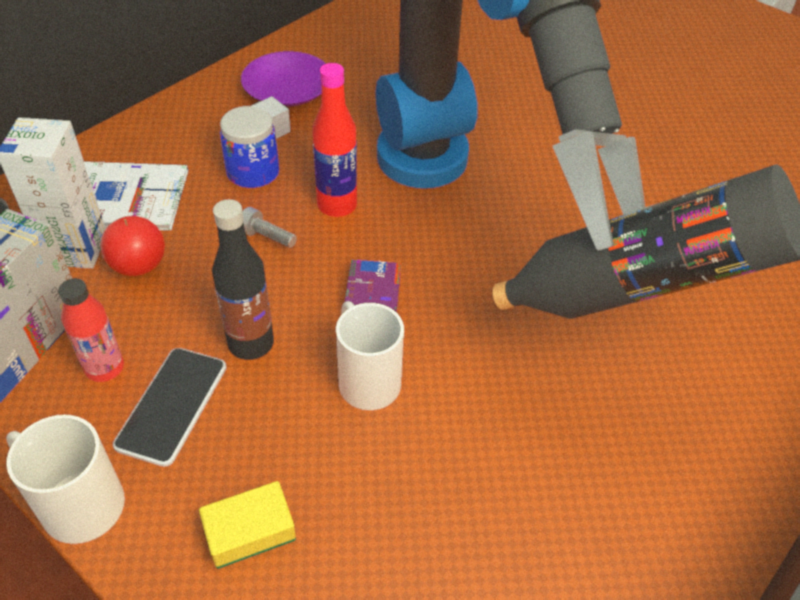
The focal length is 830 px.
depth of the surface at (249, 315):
98 cm
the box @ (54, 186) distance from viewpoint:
103 cm
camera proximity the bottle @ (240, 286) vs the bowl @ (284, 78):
the bottle
